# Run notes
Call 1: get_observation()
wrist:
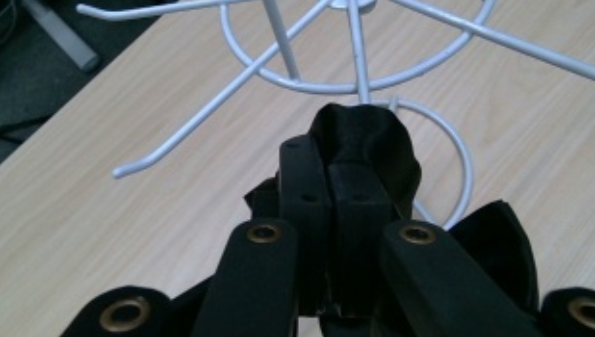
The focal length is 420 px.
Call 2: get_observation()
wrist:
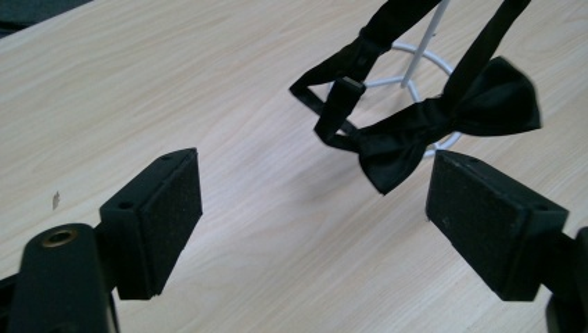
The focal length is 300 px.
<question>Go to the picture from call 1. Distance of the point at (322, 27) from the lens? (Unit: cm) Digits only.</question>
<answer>42.0</answer>
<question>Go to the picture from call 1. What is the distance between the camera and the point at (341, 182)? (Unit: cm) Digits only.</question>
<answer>9.5</answer>
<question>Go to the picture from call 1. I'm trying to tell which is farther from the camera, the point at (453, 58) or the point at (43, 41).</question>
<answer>point at (43, 41)</answer>
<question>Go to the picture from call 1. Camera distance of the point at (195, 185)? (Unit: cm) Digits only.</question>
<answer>37.3</answer>
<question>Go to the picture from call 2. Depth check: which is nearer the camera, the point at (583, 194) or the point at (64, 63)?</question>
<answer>point at (583, 194)</answer>
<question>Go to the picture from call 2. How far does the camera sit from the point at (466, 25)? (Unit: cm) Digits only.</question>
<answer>34.3</answer>
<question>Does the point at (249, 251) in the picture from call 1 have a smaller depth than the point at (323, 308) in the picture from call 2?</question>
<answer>yes</answer>
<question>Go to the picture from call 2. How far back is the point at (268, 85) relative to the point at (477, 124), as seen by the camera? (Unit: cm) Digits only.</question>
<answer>14.6</answer>
